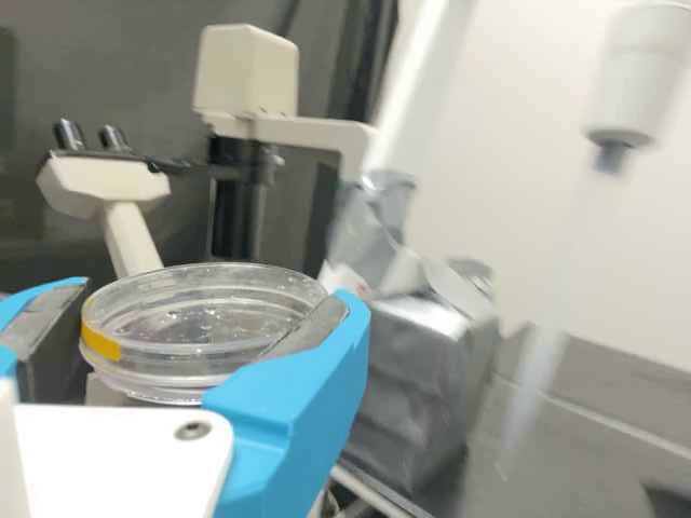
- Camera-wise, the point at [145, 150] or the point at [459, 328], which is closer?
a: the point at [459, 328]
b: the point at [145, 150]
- a: the point at [459, 328]
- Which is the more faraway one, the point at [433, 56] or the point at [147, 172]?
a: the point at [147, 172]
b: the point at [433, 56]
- a: the point at [147, 172]
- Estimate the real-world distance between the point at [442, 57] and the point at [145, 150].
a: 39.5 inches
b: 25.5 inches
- b: 25.5 inches
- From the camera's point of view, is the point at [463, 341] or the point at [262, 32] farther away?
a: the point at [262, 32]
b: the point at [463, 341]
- a: the point at [262, 32]
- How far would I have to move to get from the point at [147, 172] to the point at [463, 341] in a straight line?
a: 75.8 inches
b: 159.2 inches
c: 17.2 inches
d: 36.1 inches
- c: 17.2 inches
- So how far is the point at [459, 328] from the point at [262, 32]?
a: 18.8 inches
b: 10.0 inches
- b: 10.0 inches
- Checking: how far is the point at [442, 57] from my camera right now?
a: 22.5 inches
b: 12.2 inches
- b: 12.2 inches
